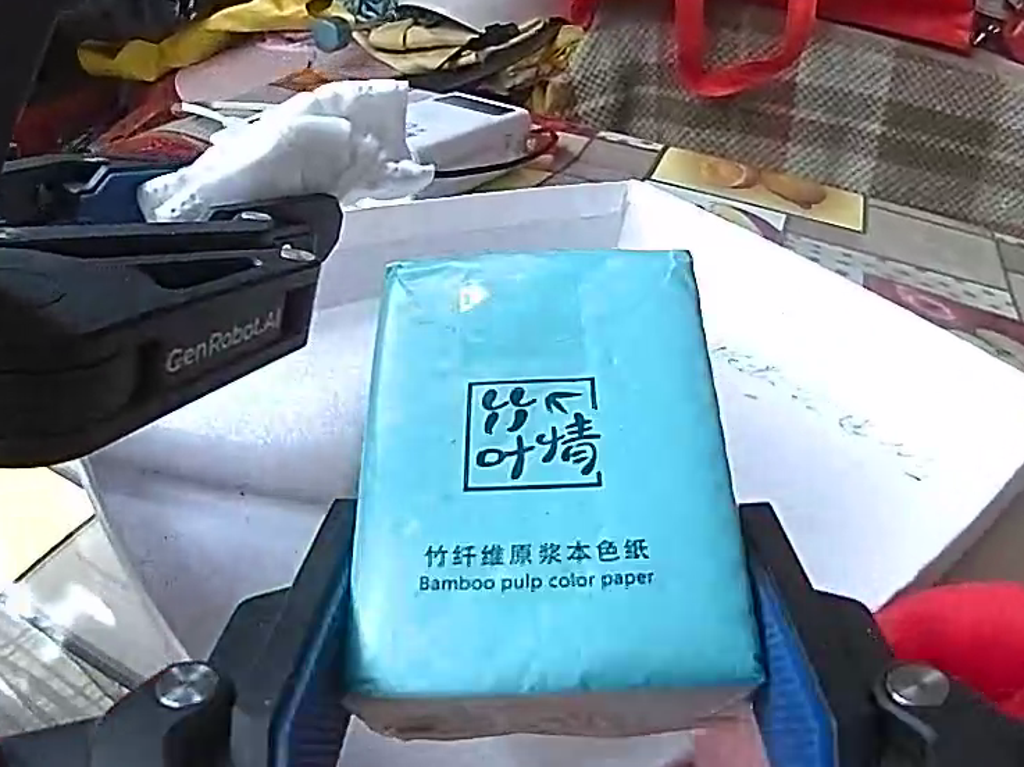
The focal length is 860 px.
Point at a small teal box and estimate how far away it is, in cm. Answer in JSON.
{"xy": [549, 564], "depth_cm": 9.7}
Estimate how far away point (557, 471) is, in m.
0.106
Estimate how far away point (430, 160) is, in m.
0.465
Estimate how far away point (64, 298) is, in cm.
10.8
